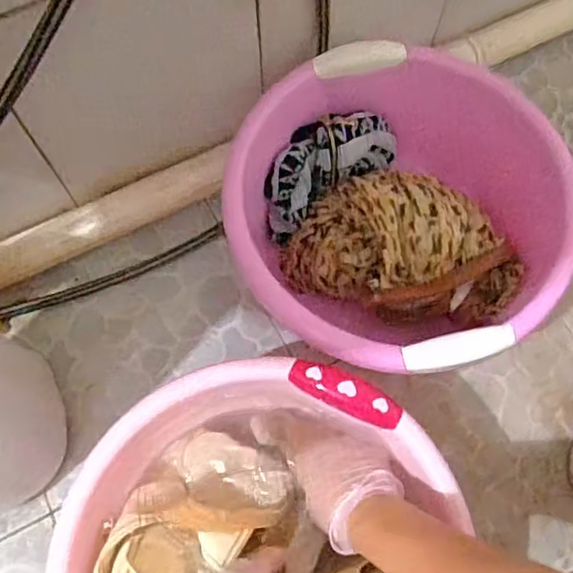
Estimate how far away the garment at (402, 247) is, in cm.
64.1
